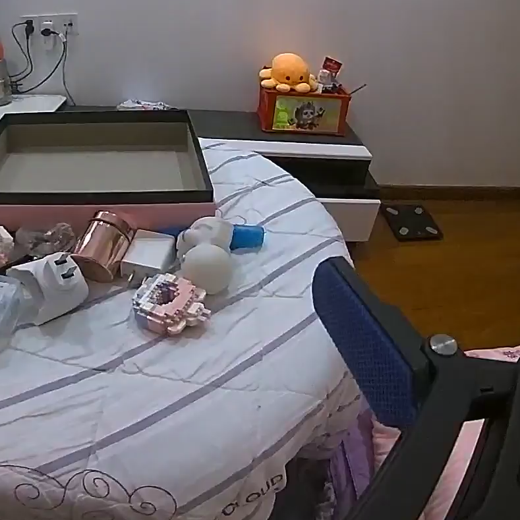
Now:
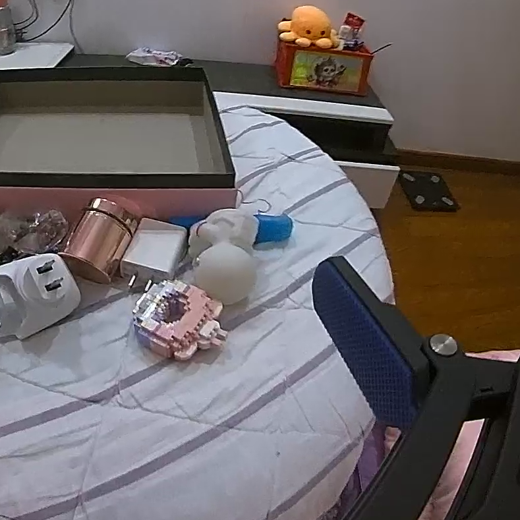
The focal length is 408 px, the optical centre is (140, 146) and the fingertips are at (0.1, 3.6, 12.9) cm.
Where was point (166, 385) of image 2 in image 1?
[161, 355]
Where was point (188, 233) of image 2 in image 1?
[176, 240]
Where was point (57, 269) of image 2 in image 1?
[71, 262]
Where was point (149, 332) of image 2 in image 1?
[146, 312]
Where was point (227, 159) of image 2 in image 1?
[206, 181]
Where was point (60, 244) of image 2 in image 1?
[70, 250]
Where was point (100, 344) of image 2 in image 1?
[105, 327]
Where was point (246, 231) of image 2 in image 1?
[223, 234]
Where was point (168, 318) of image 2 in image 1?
[161, 302]
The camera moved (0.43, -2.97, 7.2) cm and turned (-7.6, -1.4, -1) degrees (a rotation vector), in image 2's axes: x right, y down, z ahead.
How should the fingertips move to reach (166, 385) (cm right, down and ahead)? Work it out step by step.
Same point in image 1: (161, 355)
Lens distortion: too large to triangulate
Estimated depth ≈ 22.3 cm
Right of the camera ≈ 1.6 cm
Down from the camera ≈ 15.0 cm
From the fingertips = (right, down, depth) - fingertips = (1.6, 15.0, 22.3) - (0.1, 3.6, 12.9) = (1.5, 11.4, 9.4) cm
Between the fingers? no
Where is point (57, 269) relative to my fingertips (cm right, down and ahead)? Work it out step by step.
Same point in image 1: (71, 262)
Lens distortion: small
Corrected for the turn = (71, 262) rotated by (7.6, 1.4, 1) degrees = (82, 204)
Shift in y = 204 - 269 = -65 px
Pixels from centre = 204 - 146 = 58 px
Depth = (focal length × move down - pixels from centre × move ahead) / shift = (408 × (-2.97) - 58 × 7.2) / (-65) = (-1211.76 - 417.6) / (-65) = -1629.36 / (-65) = 25.1 cm
Right of the camera ≈ -5.4 cm
Down from the camera ≈ 8.0 cm
From the fingertips = (right, down, depth) - fingertips = (-5.4, 8.0, 25.1) - (0.1, 3.6, 12.9) = (-5.5, 4.4, 12.2) cm
Between the fingers? no
